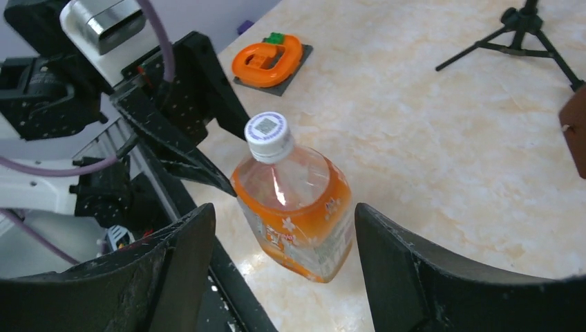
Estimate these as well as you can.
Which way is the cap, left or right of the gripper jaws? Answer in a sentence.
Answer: Horizontally, the cap is offset from the gripper to the left.
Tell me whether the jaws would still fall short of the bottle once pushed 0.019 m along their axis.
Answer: yes
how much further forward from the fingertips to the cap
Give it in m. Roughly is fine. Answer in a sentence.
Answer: Moving straight along its axis, the tool tip reaches the level of the cap after 0.06 m.
